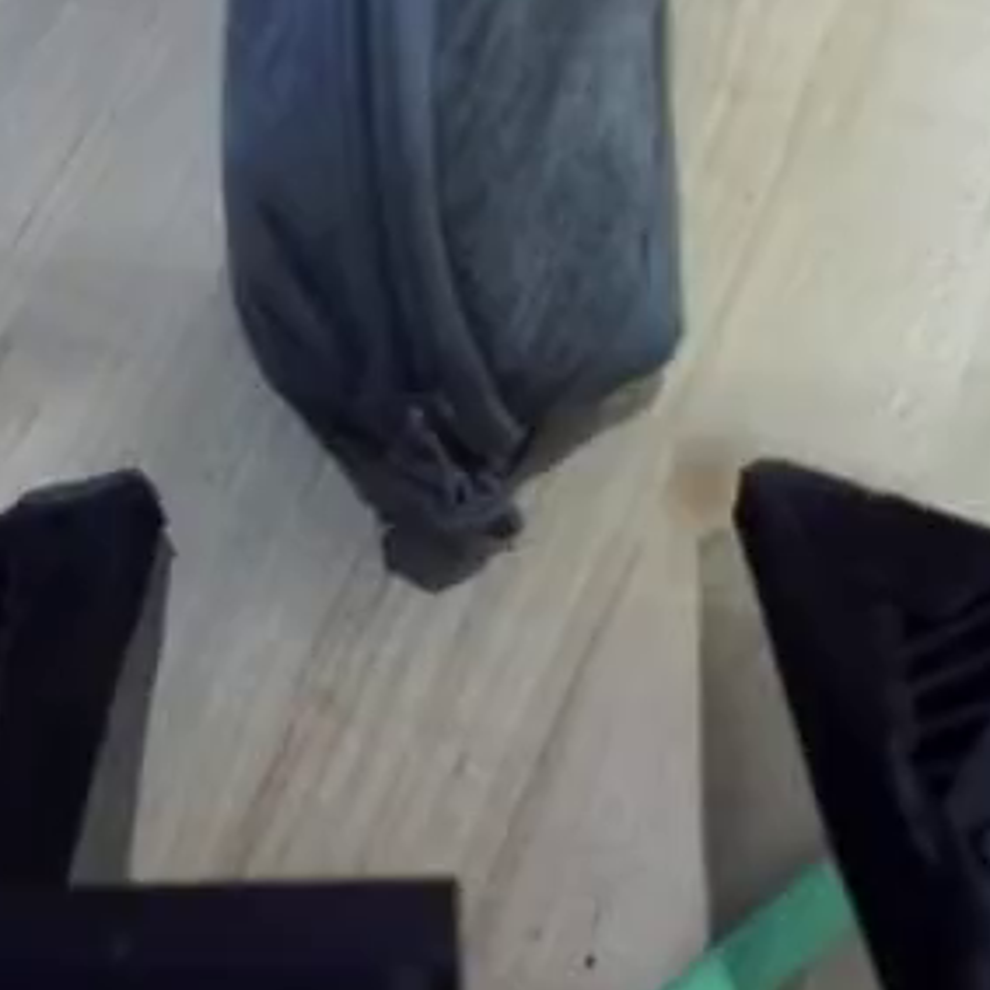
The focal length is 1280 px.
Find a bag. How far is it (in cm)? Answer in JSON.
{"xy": [442, 134], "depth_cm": 16.3}
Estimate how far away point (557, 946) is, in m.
0.201
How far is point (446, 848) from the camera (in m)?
0.206
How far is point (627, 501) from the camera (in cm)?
22.9
